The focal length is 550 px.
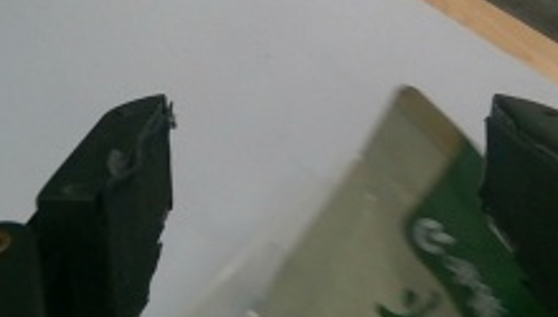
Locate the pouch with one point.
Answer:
[404,305]

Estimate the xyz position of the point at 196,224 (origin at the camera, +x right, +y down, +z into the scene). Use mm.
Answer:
(-48, 37, 325)

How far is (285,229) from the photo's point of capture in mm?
326

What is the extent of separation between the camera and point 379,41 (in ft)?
1.32

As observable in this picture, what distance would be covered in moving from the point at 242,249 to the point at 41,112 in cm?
16.0

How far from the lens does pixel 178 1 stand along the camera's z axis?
0.41m

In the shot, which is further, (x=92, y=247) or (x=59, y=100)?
(x=59, y=100)

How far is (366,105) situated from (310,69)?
0.156ft

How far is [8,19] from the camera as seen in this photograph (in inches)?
15.54

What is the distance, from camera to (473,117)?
372mm

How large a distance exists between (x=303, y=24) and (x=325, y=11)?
23 millimetres

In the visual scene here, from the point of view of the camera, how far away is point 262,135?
0.36 metres

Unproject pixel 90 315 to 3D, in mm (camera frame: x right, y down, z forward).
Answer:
(-25, 20, 75)

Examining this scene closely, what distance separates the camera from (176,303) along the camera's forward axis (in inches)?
11.87

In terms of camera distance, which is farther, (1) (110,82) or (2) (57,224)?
(1) (110,82)

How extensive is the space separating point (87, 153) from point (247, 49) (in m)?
0.32

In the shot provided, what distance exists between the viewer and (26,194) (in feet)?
1.07

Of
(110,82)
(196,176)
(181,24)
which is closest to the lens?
(196,176)
